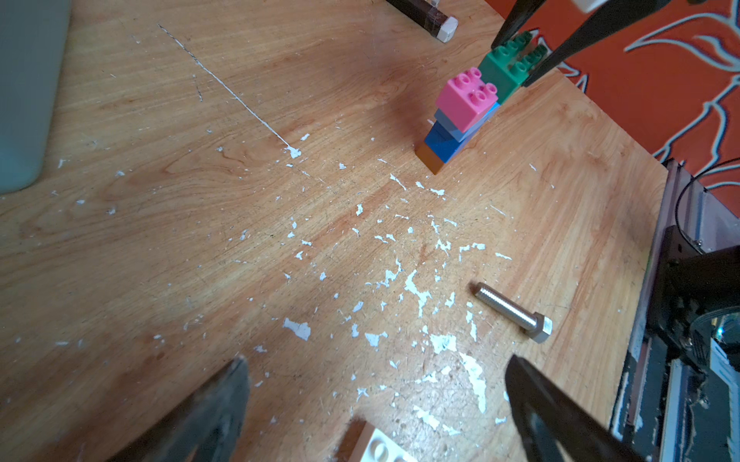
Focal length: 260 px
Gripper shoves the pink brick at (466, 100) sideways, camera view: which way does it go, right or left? right
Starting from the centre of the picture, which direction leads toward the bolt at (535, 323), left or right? right
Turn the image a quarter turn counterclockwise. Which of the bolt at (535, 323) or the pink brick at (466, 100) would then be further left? the pink brick
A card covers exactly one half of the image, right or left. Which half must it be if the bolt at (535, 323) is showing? left
